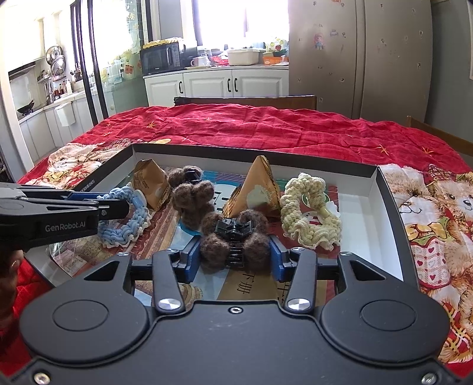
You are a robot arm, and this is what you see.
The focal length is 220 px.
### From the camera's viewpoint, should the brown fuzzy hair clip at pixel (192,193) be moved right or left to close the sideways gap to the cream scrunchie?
right

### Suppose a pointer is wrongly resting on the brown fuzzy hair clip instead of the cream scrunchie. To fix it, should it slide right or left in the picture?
right

